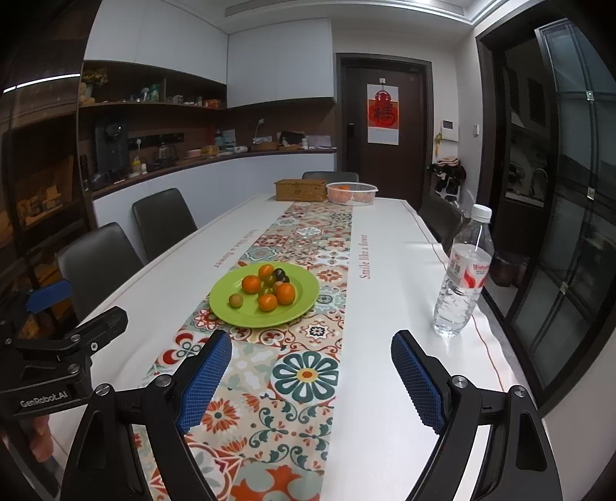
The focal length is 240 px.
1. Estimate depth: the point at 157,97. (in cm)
108.0 cm
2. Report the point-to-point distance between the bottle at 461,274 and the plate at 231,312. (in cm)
38.6 cm
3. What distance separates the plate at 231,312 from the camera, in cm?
40.7 cm
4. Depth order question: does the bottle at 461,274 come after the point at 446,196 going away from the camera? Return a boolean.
False
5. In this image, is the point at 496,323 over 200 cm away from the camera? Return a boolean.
False
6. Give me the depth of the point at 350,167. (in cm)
235.2 cm
